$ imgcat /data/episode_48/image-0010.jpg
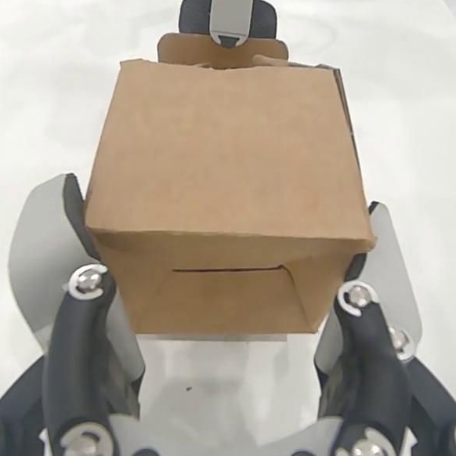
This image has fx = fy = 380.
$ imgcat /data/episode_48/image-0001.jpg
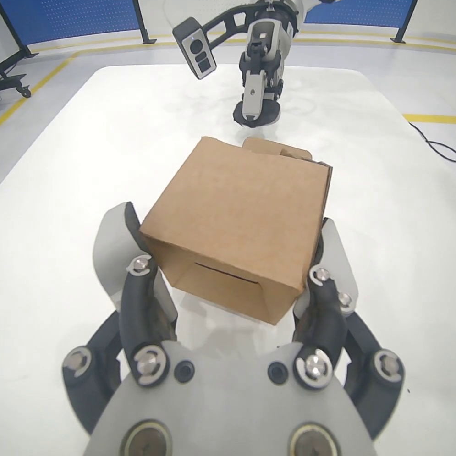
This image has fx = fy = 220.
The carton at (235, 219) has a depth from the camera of 4.0 inches.
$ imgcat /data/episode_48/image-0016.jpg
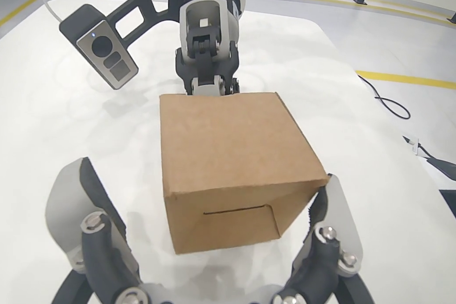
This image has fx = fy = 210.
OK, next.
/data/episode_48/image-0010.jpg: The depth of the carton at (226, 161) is 4.7 inches.
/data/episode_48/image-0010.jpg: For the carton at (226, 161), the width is 3.2 inches.
